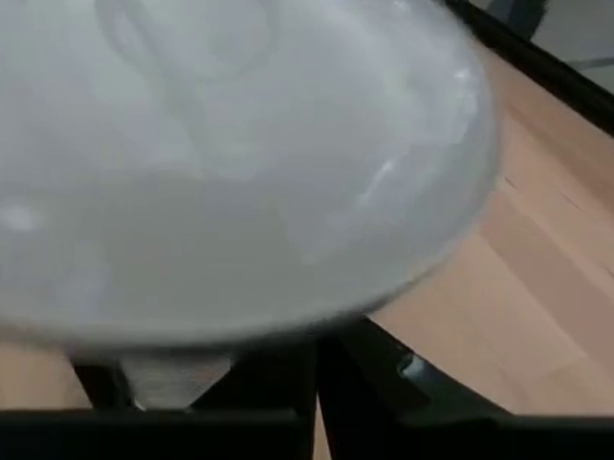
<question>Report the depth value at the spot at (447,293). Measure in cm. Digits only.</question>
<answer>26.5</answer>
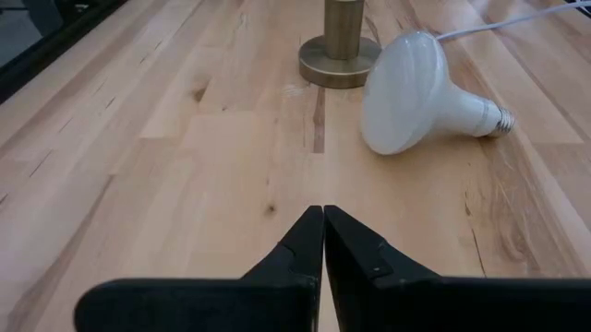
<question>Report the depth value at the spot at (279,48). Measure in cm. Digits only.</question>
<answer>39.0</answer>
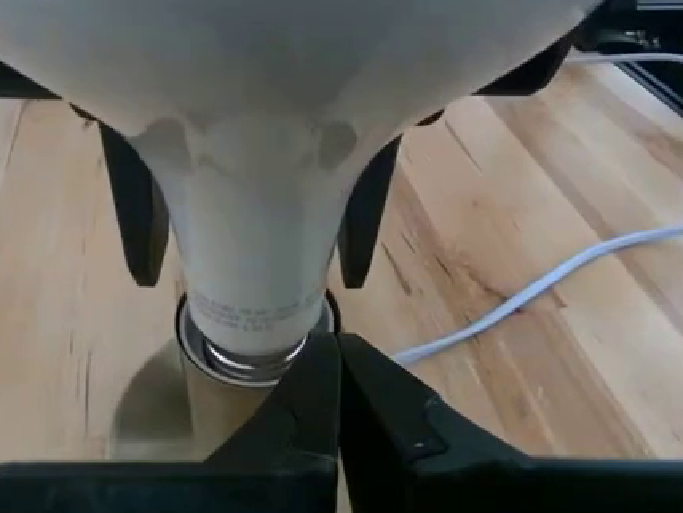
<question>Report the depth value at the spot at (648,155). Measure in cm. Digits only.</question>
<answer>35.4</answer>
